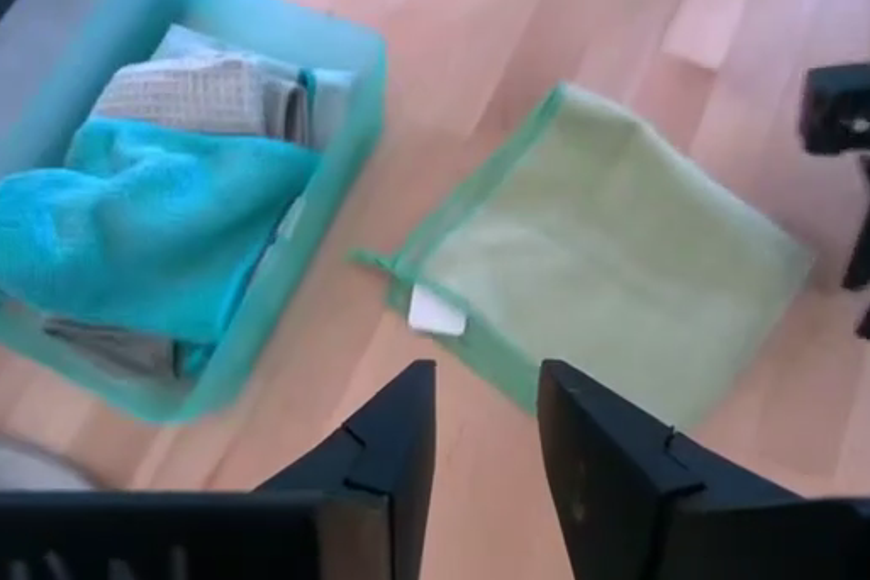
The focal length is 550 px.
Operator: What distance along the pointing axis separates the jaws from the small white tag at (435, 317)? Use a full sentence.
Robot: Projected onto the approach axis, the distance from the fingertips to the small white tag at (435, 317) comes to 227 millimetres.
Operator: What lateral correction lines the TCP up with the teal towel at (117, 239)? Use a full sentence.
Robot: Compared with the fingertips, the teal towel at (117, 239) sits off to the side by 186 millimetres to the left.
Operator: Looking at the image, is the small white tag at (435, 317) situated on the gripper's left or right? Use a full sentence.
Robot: With respect to the fingers, the small white tag at (435, 317) is located on the left.
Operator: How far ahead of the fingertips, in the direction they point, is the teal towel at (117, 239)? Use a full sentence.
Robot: The gripper's remaining advance to be level with the teal towel at (117, 239) is 194 millimetres.
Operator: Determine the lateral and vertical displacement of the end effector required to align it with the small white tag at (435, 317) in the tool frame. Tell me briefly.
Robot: You'd move 13 millimetres to the left and 76 millimetres down.
